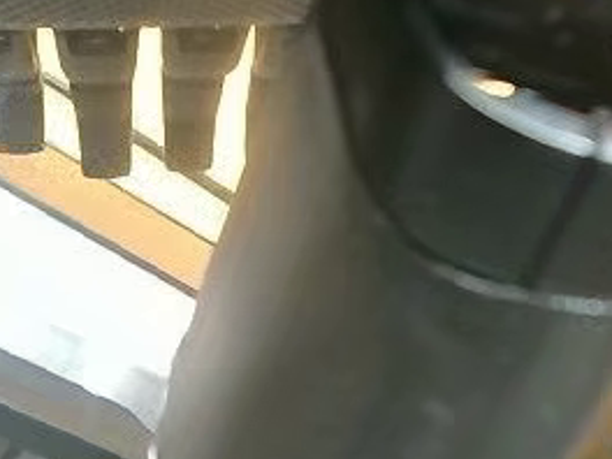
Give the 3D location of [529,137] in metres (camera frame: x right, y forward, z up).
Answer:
(0.012, 0.042, 0.005)

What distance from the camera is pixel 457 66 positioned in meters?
0.046

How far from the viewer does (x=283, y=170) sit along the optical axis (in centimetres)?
5.5

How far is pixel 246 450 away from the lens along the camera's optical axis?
2.60 inches

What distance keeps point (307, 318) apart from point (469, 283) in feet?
0.044

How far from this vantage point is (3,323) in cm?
26.3

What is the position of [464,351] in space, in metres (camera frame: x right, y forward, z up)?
(0.010, 0.050, -0.008)

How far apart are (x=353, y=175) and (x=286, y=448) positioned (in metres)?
0.027

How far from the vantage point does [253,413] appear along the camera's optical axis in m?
0.063

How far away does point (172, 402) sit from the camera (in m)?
0.084

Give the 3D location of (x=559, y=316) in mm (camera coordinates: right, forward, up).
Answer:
(16, 48, -5)

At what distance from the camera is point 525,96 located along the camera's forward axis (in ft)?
0.145

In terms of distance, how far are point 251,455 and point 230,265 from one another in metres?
0.018

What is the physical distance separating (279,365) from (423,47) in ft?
0.091

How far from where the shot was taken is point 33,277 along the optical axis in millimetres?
286

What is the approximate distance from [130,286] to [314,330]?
282 mm

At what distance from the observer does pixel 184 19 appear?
79mm
